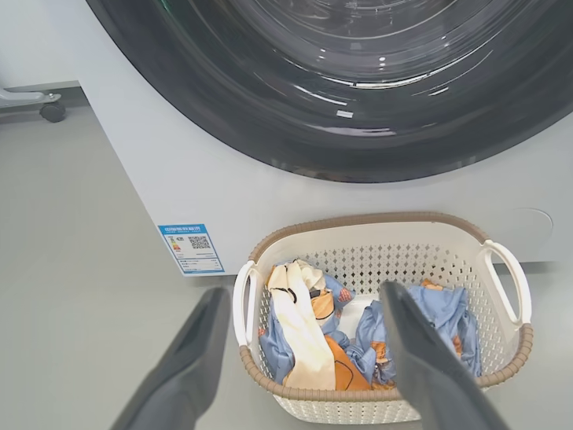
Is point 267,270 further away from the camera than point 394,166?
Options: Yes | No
Yes
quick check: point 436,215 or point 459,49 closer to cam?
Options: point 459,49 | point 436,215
point 459,49
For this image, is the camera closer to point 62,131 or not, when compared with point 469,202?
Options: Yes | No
No
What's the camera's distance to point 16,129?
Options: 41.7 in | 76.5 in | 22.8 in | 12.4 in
41.7 in
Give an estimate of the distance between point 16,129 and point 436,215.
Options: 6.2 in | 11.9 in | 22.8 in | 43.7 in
43.7 in
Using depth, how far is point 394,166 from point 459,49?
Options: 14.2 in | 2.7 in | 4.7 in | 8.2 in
4.7 in
